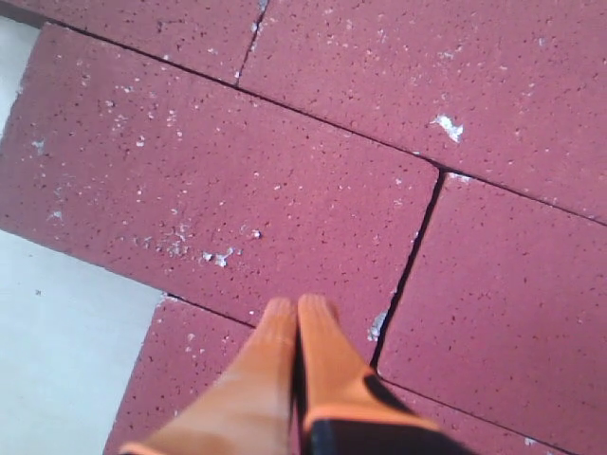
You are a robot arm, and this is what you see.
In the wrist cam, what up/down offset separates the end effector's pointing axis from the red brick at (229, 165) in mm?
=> up: 3
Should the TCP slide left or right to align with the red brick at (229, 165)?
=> left
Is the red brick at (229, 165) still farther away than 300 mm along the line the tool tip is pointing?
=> Nope.
